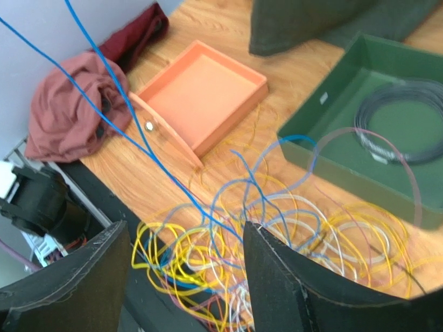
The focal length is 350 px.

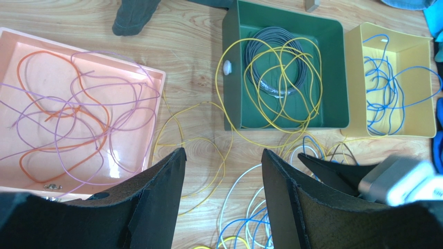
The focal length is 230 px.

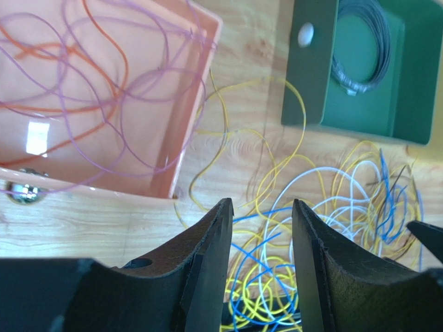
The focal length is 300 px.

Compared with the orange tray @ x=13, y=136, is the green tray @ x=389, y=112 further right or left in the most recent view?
Right.
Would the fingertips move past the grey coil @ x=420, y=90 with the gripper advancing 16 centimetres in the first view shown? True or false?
False.
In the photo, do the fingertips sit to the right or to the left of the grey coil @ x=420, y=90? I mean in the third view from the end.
Left.
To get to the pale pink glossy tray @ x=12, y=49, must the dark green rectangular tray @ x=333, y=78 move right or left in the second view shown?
Left.
